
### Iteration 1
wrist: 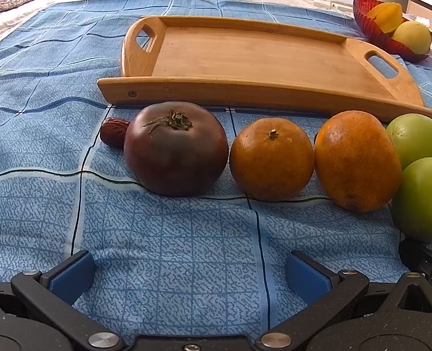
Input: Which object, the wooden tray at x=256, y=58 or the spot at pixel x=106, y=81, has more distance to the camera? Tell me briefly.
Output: Farther: the wooden tray at x=256, y=58
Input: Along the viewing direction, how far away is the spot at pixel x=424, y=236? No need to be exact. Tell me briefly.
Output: Maybe 151 millimeters.
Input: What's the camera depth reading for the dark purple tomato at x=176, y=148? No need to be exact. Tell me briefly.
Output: Close to 160 millimeters.
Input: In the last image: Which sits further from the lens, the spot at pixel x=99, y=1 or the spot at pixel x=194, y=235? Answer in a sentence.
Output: The spot at pixel x=99, y=1 is the more distant one.
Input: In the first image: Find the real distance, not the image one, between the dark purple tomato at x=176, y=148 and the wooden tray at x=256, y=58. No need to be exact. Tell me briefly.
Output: Estimated: 235 millimeters.

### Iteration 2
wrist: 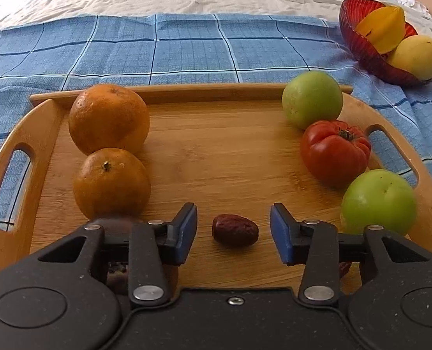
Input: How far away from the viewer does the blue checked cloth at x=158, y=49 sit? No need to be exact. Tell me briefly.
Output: Estimated at 375 millimeters.

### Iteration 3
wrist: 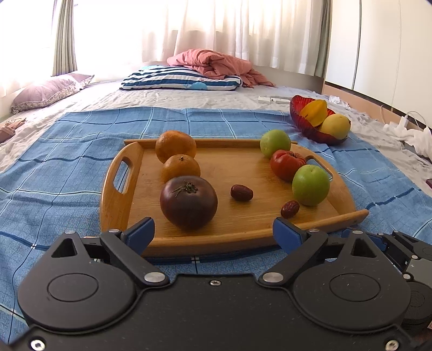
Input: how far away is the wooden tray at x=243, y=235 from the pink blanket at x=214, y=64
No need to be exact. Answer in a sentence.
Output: I'd say 1051 millimeters.
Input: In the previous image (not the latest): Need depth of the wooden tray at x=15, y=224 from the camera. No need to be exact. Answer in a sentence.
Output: It's roughly 172 millimeters from the lens.

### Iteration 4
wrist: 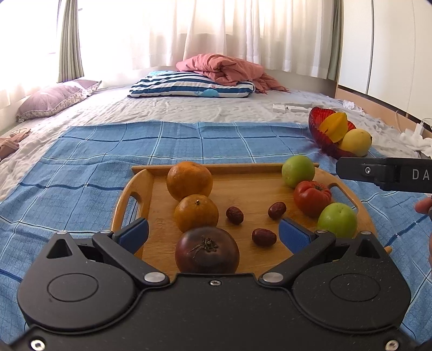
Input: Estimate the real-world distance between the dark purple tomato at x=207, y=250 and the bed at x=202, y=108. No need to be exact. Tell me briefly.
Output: Close to 728 millimeters.
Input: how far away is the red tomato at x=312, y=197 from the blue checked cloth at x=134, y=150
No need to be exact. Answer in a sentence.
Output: I get 365 millimeters.
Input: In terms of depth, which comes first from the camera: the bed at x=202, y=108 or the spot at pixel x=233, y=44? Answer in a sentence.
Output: It looks like the bed at x=202, y=108 is nearer.

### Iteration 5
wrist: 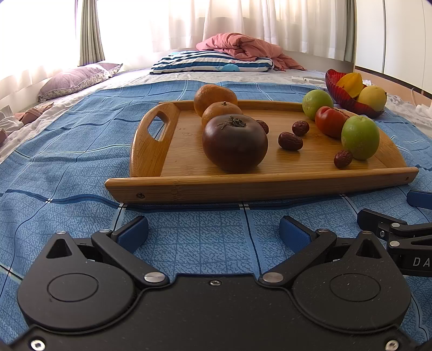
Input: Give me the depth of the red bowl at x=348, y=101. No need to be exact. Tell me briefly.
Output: 432 millimeters.
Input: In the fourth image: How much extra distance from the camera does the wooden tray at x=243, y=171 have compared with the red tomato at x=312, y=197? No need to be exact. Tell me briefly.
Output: Close to 106 millimeters.
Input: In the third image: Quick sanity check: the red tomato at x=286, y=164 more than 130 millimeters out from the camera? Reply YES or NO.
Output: YES
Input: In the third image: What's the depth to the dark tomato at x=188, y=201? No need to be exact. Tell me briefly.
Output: Looks like 204 millimeters.
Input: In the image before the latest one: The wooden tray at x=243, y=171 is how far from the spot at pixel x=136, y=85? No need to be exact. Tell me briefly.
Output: Close to 976 millimeters.
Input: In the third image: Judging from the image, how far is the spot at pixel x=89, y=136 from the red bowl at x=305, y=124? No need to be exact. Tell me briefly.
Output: Approximately 558 millimeters.
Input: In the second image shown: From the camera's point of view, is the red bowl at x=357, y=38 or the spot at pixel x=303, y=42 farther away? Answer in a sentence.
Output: That would be the spot at pixel x=303, y=42.
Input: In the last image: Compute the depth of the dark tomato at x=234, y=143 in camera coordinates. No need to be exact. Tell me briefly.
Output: 175 millimeters.
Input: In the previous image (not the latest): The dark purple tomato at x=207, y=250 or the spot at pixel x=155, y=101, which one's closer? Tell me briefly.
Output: the dark purple tomato at x=207, y=250
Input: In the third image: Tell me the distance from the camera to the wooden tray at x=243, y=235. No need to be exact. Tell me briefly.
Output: Approximately 197 millimeters.
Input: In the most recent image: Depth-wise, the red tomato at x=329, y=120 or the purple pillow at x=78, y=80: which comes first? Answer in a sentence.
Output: The red tomato is closer.
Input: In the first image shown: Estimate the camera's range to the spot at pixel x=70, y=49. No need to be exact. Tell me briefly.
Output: Somewhere near 357 millimeters.
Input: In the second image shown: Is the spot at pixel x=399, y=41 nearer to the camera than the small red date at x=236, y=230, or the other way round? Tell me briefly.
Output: The small red date at x=236, y=230.
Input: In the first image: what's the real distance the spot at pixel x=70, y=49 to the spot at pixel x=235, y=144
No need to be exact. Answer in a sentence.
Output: It's about 327 millimeters.
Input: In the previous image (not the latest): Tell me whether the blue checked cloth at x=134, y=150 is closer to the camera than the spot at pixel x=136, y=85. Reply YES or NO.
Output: YES
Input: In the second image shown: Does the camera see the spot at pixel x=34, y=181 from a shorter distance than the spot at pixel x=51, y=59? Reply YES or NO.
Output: YES
